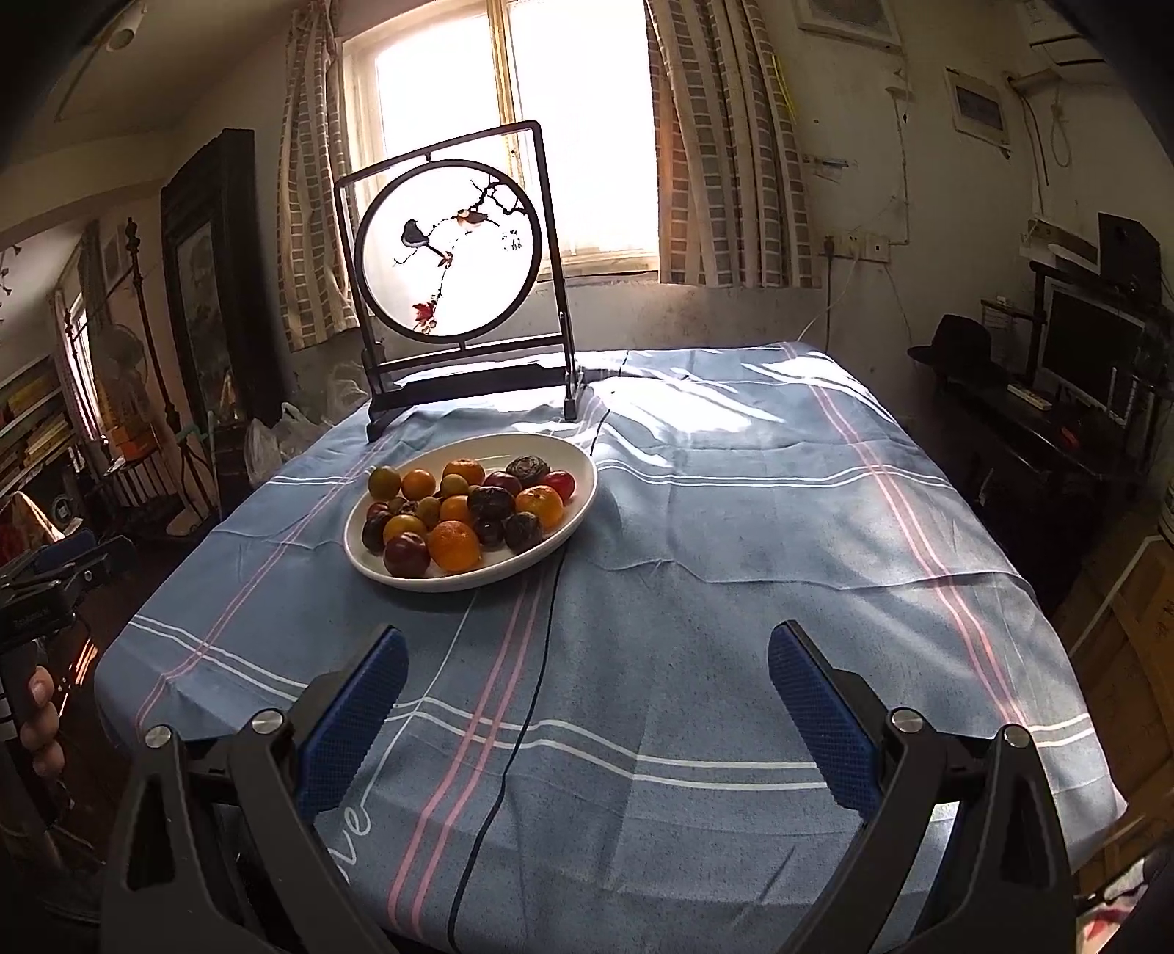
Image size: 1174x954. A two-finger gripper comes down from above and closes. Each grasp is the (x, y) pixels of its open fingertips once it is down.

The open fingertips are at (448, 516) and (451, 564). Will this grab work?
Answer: Yes

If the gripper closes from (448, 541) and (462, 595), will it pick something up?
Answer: No

